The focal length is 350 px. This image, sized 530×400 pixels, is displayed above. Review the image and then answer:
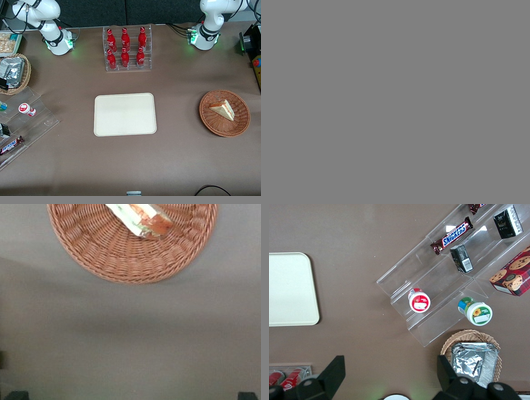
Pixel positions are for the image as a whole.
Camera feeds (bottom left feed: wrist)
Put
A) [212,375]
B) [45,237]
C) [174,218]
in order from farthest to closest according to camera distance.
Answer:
1. [212,375]
2. [45,237]
3. [174,218]

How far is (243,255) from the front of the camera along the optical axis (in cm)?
65.9

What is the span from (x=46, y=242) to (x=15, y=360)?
10.51 inches

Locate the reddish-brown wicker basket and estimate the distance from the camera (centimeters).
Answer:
(79, 243), 65.2 centimeters

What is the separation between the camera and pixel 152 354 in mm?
745

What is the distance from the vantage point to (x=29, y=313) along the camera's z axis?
0.74m

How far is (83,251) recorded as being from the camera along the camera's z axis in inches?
25.62

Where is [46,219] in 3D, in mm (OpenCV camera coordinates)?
(-157, -158, 678)

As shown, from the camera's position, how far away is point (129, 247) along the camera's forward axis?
0.66 m

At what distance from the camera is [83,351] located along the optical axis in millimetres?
759

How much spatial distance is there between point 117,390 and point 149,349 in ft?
0.40

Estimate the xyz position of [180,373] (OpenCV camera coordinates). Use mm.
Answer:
(108, 152, 752)

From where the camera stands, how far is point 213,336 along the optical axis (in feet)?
2.36

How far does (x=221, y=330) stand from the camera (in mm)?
712

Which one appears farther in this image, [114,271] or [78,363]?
[78,363]

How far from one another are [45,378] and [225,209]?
514mm

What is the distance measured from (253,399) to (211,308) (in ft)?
1.89

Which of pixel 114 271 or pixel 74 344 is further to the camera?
pixel 74 344
